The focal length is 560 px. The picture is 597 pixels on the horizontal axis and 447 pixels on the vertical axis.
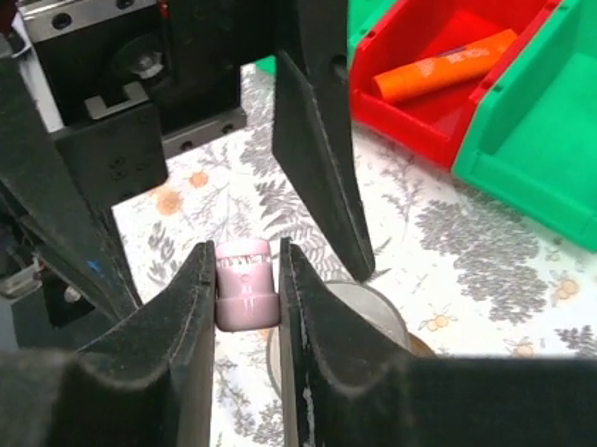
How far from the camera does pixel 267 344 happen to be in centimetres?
45.3

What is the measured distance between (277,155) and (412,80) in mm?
297

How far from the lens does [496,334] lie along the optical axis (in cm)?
43.3

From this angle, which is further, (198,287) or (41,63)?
(41,63)

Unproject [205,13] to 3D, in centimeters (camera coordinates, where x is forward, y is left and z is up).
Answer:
(17.4, 3.0, 6.8)

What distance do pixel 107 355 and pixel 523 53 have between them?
1.429 feet

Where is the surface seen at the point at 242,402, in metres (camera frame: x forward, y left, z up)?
(0.465, 0.047, -0.146)

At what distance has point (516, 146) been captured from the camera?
0.485 metres

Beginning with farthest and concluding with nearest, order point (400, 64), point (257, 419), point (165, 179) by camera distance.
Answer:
point (400, 64)
point (257, 419)
point (165, 179)

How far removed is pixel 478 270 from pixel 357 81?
0.627ft

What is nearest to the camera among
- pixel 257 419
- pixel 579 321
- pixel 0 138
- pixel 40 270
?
pixel 0 138

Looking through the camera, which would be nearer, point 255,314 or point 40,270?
point 255,314

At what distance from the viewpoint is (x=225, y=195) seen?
21.82 inches

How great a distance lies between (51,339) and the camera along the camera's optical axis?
53.8 cm

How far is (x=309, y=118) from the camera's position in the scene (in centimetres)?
19.6

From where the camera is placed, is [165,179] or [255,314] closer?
[255,314]

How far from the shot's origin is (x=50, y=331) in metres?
0.543

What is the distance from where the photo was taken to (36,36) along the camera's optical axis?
15.5 centimetres

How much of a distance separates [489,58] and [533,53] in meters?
0.082

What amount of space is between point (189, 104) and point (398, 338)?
18.2 cm

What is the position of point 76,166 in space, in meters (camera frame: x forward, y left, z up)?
(0.194, 0.080, 0.020)

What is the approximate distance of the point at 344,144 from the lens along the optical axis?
20.0cm

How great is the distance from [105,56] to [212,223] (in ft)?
1.224
